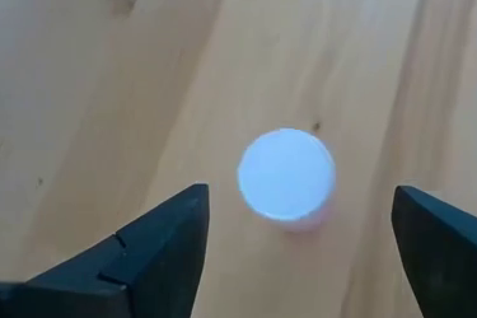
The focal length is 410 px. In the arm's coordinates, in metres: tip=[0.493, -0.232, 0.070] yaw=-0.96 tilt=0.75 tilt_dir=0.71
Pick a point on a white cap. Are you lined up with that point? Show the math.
White cap: pixel (286, 171)
Spot straight below the gripper: (301, 212)
Offset right in the image ≈ -0.004 m
Offset up in the image ≈ 0.012 m
Image right, in the arm's axes = (cos(yaw), sin(yaw)) = (cos(-0.96), sin(-0.96)) = (0.574, -0.819)
Image up, in the arm's axes = (-sin(yaw), cos(yaw)) = (0.819, 0.574)
Move = offset right × image right + offset up × image up = -0.004 × (0.574, -0.819) + 0.012 × (0.819, 0.574) = (0.008, 0.010) m
New position = tip + move = (0.493, -0.232) + (0.008, 0.010) = (0.501, -0.222) m
Distance to move = √(0.008² + 0.010²) = 0.013 m
Lined up (within 0.02 m)? 0.013 < 0.02, so yes
